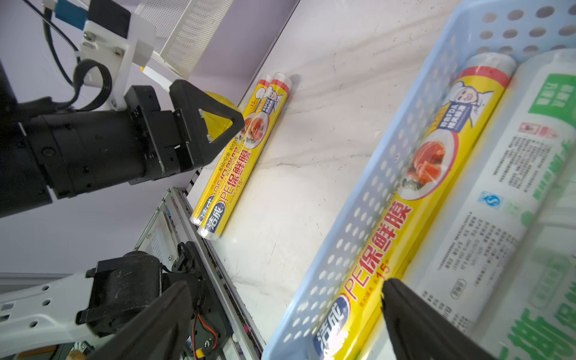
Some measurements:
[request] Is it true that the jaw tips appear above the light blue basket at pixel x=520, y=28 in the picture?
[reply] no
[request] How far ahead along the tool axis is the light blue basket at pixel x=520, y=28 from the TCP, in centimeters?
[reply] 12.9
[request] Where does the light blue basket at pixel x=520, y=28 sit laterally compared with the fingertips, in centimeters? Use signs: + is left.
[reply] -18.4
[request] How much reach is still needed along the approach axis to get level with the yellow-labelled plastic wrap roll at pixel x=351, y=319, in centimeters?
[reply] 4.2
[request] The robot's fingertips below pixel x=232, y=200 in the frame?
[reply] yes
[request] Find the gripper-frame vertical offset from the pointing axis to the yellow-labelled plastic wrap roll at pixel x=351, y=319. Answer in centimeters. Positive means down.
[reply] 9.3
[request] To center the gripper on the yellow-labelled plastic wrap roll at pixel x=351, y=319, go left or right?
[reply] right
